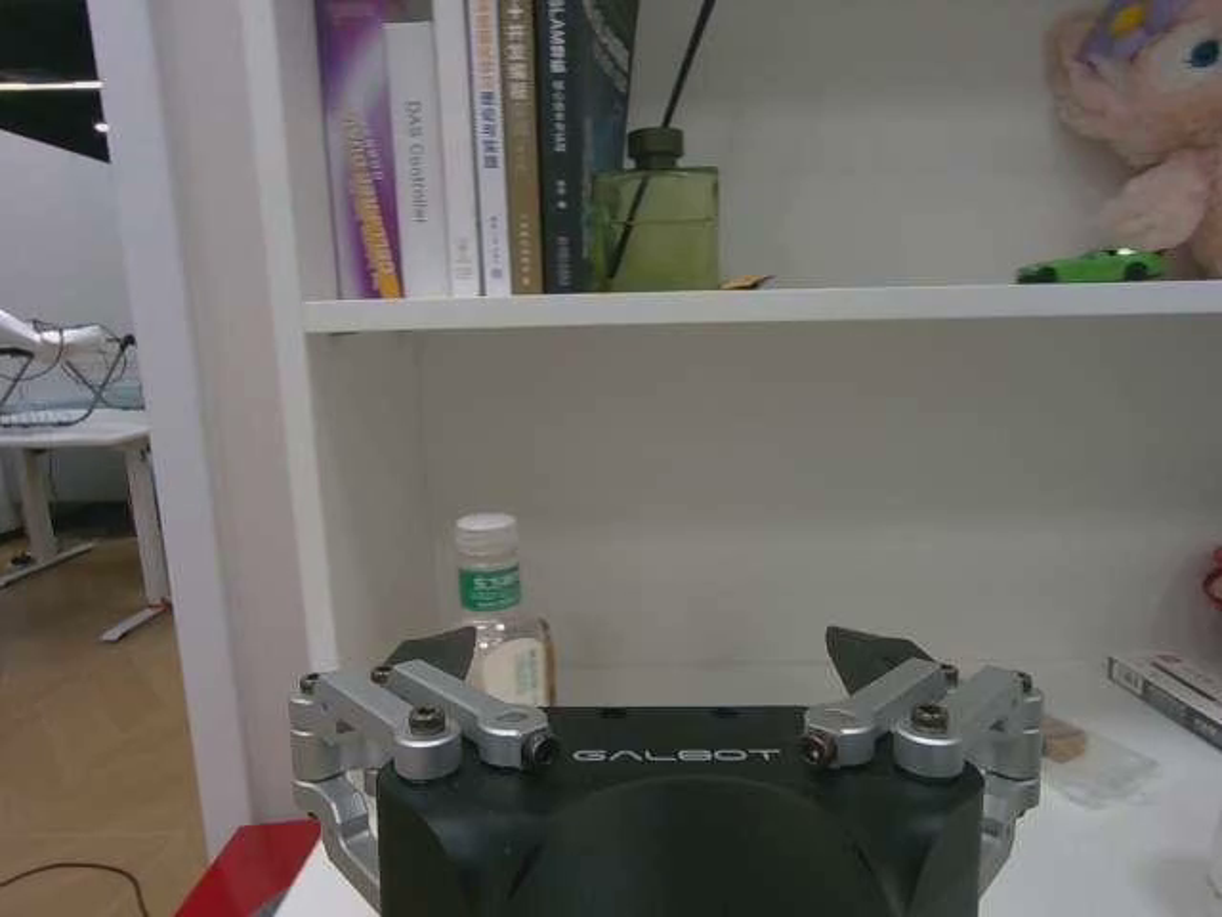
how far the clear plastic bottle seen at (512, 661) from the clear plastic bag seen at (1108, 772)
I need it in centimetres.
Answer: Around 43.1 cm
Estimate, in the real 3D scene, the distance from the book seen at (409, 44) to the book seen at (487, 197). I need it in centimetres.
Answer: Around 10.3 cm
